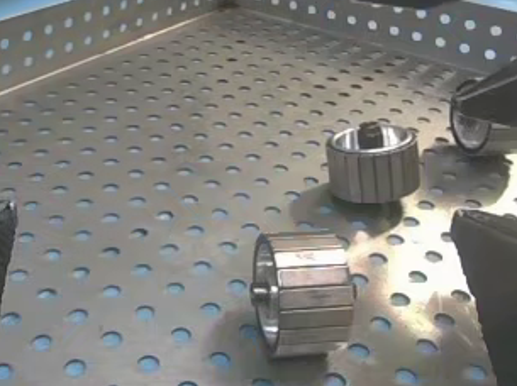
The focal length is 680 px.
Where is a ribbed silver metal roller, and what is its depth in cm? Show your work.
Pixel: (300, 288)
Edges: (301, 234), (305, 354)
Size in pixels = √((305 − 301)² + (354 − 234)²) = 120 px
Actual size ≈ 3.3 cm
Depth = focal length × actual size ÷ size in pixels = 680 × 3.3 ÷ 120 = 18.7 cm
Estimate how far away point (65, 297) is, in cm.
21.9
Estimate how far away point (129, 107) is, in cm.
33.3
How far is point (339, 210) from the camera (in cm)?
26.5
